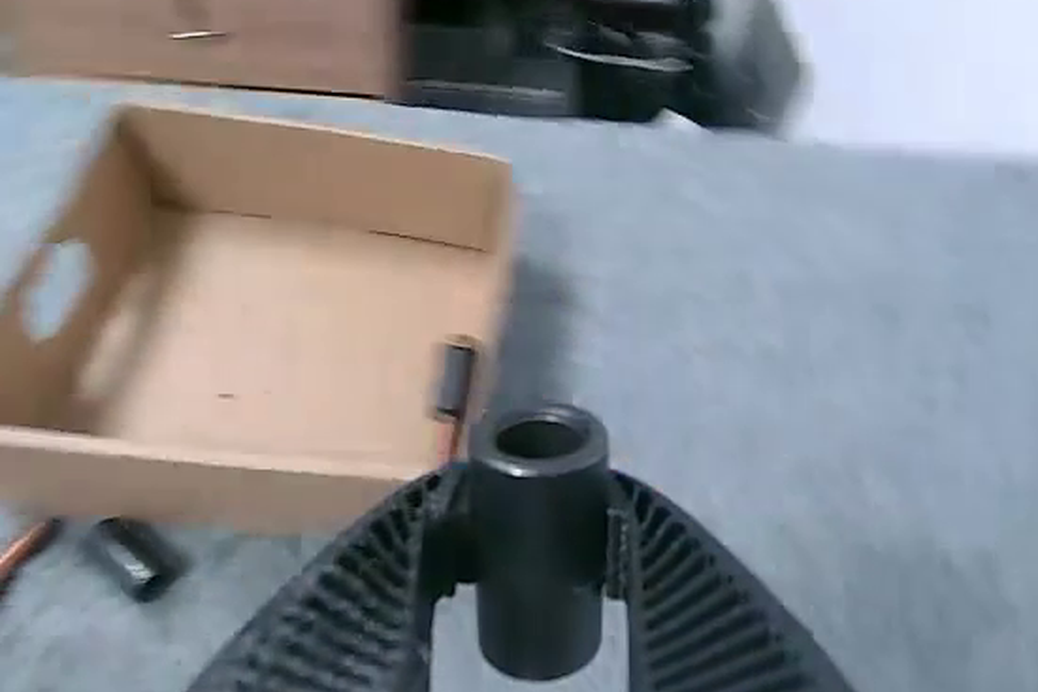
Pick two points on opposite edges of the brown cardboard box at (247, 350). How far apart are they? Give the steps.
Real size ≈ 19.6 cm
Opposite edges: (228, 525), (273, 122)
Size in pixels = √((273 − 228)² + (525 − 122)²) = 406 px
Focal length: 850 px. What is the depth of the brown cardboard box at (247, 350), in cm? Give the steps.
Depth = focal length × real size ÷ size in pixels = 850 × 19.6 ÷ 406 = 41.0 cm
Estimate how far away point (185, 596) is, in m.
0.349
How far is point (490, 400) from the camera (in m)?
0.419
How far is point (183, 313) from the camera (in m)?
0.427
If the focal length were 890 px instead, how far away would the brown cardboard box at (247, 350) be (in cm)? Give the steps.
Depth = focal length × real size ÷ size in pixels = 890 × 19.6 ÷ 406 = 43.0 cm
